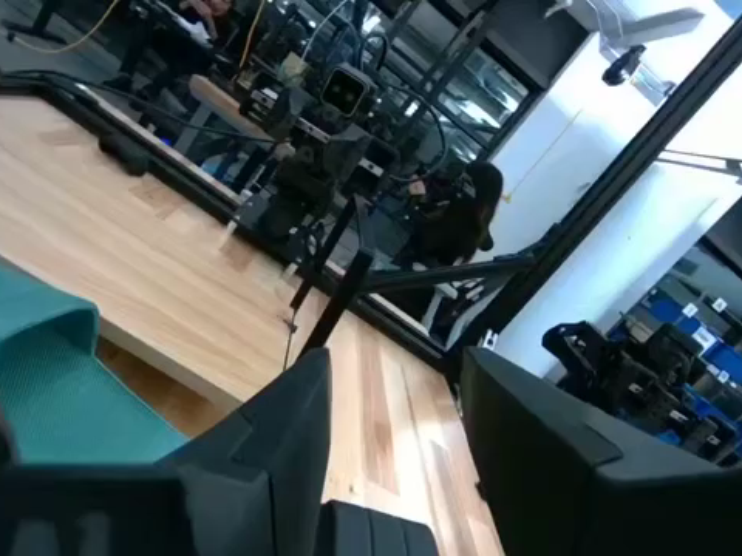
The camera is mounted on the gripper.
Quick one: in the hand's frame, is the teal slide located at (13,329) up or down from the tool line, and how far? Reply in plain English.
It's 4.1 centimeters down.

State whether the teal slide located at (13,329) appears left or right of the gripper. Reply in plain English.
Left!

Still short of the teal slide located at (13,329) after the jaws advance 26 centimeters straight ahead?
No

